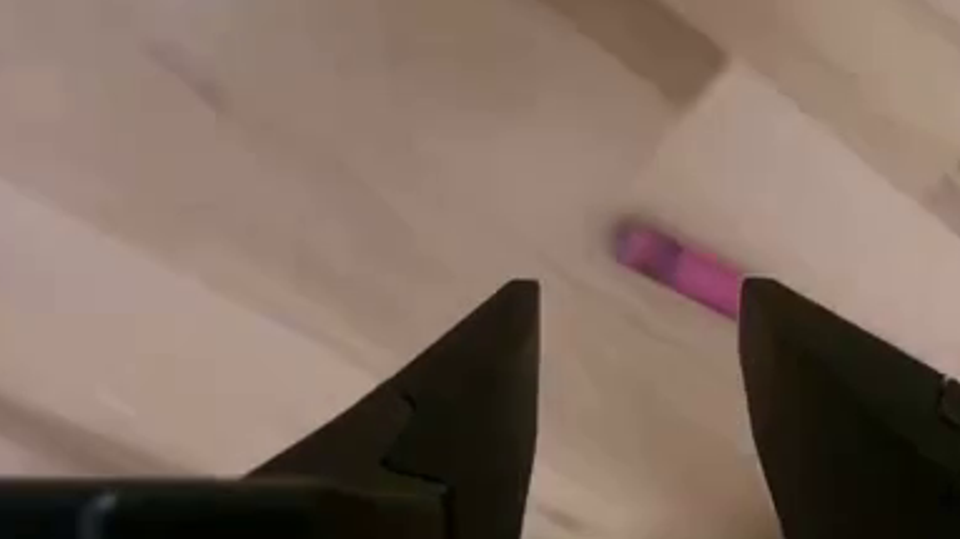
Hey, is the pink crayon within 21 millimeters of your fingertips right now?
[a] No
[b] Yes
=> a
